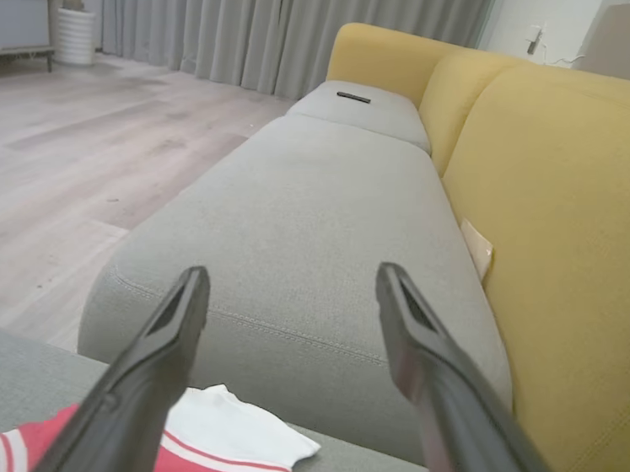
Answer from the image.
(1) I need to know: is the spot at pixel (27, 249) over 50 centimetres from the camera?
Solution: yes
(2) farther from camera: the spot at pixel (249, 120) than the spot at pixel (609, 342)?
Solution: yes
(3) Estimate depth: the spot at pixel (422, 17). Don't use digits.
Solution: three hundred thirteen centimetres
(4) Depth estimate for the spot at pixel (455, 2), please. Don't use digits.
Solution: three hundred seven centimetres
